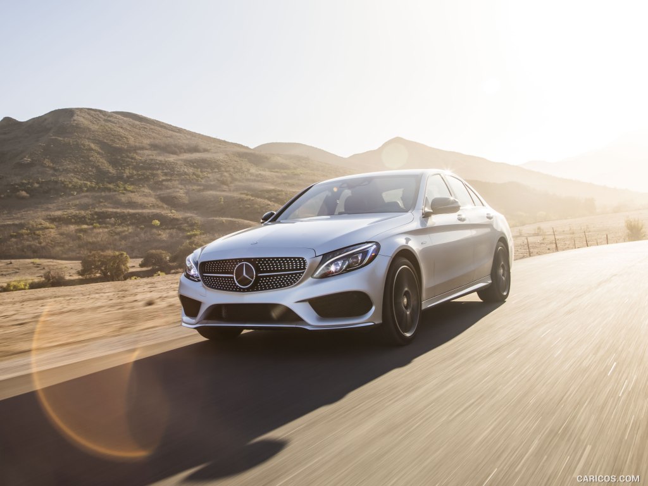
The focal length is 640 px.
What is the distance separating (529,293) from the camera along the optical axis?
8.75m

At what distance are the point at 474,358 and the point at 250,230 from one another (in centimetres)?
257

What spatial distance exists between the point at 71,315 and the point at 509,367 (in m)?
6.65

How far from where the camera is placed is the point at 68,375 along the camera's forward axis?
202 inches

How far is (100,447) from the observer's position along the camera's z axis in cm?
329

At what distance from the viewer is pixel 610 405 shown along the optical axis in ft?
12.0

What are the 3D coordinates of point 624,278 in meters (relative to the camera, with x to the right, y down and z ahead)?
(4.61, 0.55, 9.77)

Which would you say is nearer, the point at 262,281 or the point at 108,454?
the point at 108,454

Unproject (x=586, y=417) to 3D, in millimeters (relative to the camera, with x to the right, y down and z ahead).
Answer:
(1427, 949, 3459)

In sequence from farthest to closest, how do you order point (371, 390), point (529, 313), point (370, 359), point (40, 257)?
point (40, 257) > point (529, 313) > point (370, 359) > point (371, 390)

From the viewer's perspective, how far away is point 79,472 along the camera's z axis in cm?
295

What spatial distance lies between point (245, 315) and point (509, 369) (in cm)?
208

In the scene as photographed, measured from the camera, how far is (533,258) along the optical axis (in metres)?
16.7

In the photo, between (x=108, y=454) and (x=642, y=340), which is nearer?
(x=108, y=454)

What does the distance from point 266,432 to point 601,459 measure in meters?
1.66

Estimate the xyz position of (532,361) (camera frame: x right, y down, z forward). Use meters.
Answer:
(1.57, 0.89, 4.80)

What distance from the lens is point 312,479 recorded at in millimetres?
2779

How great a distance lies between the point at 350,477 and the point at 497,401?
1.41 meters

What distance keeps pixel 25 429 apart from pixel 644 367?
13.4 ft

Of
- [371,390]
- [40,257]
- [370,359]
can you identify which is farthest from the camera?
[40,257]

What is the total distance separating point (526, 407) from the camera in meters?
3.70

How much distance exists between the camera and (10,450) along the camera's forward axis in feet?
10.9

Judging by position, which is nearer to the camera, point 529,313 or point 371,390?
point 371,390
